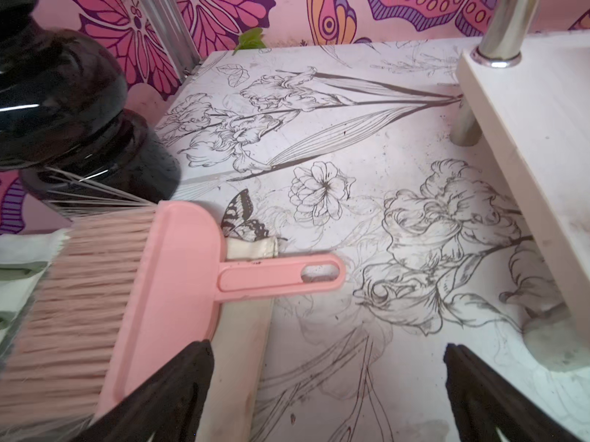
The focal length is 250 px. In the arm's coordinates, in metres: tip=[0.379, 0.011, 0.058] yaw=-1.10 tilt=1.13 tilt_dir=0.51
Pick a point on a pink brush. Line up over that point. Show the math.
Pink brush: at (170, 275)
Going straight down, the gripper lands at: (337, 375)
Offset right in the picture ≈ -0.103 m
Offset up in the picture ≈ 0.050 m
Picture right, in the arm's axes = (cos(yaw), sin(yaw)) = (cos(-1.10), sin(-1.10)) = (0.454, -0.891)
Picture up, in the arm's axes = (-sin(yaw), cos(yaw)) = (0.891, 0.454)
Move = offset right × picture right + offset up × picture up = -0.103 × (0.454, -0.891) + 0.050 × (0.891, 0.454) = (-0.002, 0.114) m
Target = tip + move = (0.379, 0.011) + (-0.002, 0.114) = (0.377, 0.125) m
Length of the move = √((-0.002)² + 0.114²) = 0.114 m
Lined up before moving (within 0.02 m)? 0.114 ≥ 0.02, so no
